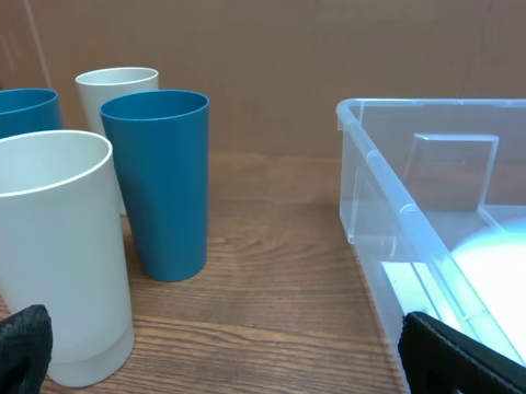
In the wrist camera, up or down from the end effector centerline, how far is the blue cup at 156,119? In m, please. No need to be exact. up: 0.01
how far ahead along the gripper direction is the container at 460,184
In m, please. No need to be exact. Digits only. 0.31
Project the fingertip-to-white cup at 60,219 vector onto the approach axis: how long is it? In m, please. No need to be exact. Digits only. 0.09
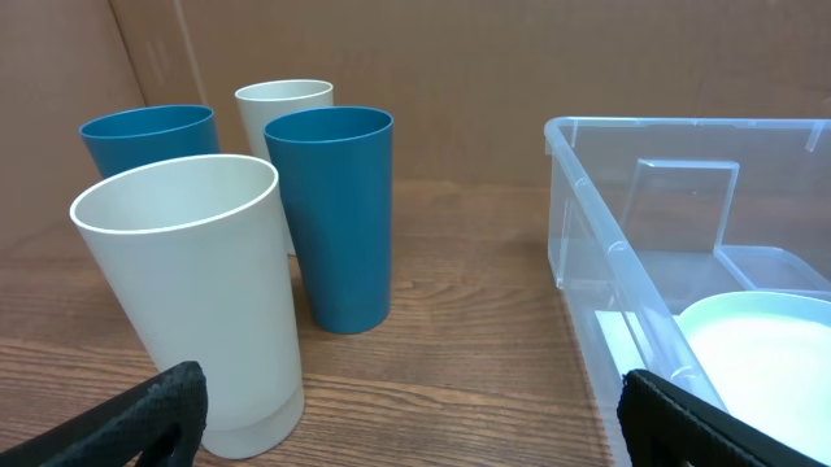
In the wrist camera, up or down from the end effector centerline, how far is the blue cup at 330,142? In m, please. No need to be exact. up: 0.01
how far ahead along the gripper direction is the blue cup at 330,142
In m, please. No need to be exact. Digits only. 0.18
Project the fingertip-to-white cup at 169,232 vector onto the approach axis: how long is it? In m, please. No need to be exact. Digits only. 0.08
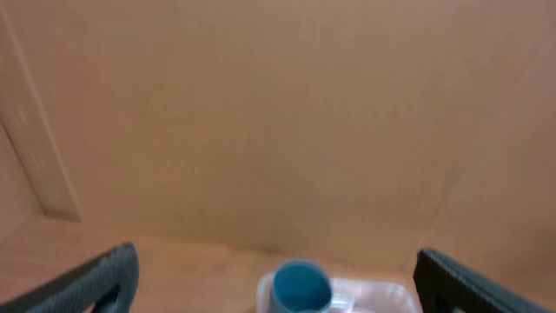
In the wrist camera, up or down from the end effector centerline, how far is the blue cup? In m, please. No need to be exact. down: 0.33
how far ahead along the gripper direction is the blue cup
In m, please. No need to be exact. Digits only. 0.26
